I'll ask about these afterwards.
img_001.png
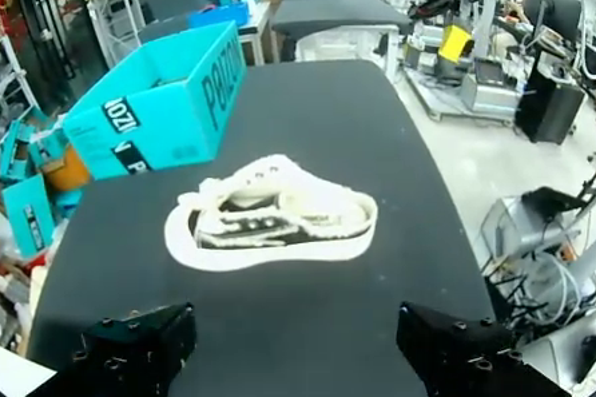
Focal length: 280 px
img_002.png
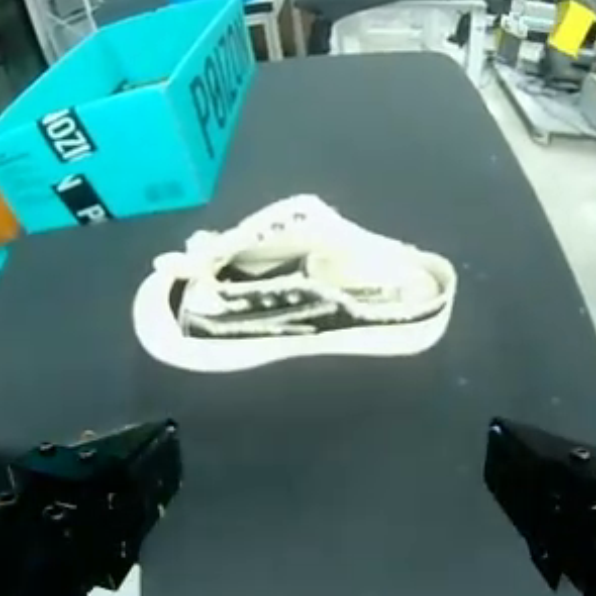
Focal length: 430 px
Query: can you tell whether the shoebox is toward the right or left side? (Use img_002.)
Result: left
